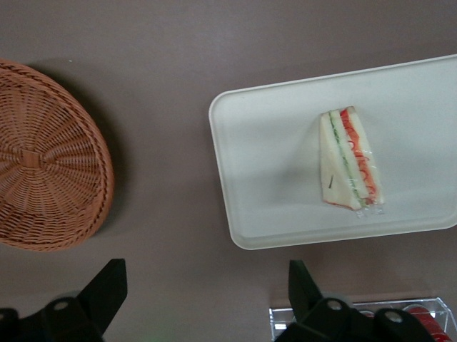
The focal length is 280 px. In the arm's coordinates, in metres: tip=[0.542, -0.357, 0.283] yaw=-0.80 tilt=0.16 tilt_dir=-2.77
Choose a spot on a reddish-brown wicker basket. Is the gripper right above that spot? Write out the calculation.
Reddish-brown wicker basket: pixel (58, 178)
Spot straight below the gripper: (232, 152)
Gap right in the image ≈ -0.282 m
Gap up in the image ≈ -0.039 m
Image right, in the arm's axes = (cos(yaw), sin(yaw)) = (cos(-0.80), sin(-0.80)) = (0.697, -0.717)
Image up, in the arm's axes = (-sin(yaw), cos(yaw)) = (0.717, 0.697)
Move = gap right * image right + gap up * image up = -0.282 * (0.697, -0.717) + (-0.039) * (0.717, 0.697) = (-0.225, 0.175) m
Target = tip + move = (0.542, -0.357) + (-0.225, 0.175) = (0.317, -0.182) m
Length of the move = sqrt((-0.225)^2 + 0.175^2) = 0.285 m
Lined up (within 0.02 m)? 0.285 >= 0.02, so no
